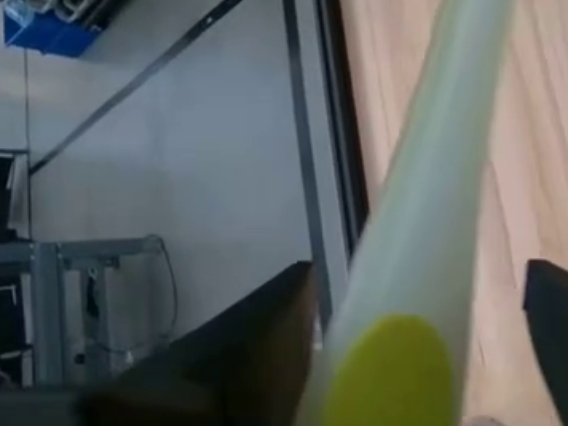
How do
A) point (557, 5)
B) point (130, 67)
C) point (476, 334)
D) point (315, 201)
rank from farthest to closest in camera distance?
point (130, 67)
point (315, 201)
point (476, 334)
point (557, 5)

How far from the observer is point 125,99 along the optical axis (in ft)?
10.269

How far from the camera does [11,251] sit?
2.433 meters

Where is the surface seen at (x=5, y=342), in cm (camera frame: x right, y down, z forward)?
(-122.7, 57.9, 258.7)

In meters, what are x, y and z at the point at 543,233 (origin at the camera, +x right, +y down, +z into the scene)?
(0.177, 0.015, 0.330)

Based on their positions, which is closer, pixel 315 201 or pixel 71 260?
pixel 315 201

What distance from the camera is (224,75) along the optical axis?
2292 mm

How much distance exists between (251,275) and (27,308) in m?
1.131

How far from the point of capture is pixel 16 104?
5044 millimetres

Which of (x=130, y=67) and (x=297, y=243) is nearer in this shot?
(x=297, y=243)

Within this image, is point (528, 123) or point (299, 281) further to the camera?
point (528, 123)

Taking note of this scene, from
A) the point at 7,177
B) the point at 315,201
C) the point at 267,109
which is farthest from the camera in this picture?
the point at 7,177

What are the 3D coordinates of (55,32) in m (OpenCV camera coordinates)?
(-1.397, -1.126, 3.467)

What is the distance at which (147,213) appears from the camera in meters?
2.874

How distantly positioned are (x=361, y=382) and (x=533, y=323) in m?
0.053

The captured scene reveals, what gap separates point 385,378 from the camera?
61 mm

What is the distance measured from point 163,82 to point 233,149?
2.522 feet

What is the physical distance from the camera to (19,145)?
4958 mm

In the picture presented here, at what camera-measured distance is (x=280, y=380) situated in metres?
0.083

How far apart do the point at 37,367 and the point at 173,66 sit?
59.06 inches

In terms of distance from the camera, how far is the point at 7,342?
2.592 metres

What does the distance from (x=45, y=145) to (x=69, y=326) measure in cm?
211.4

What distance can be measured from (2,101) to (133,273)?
3.035m
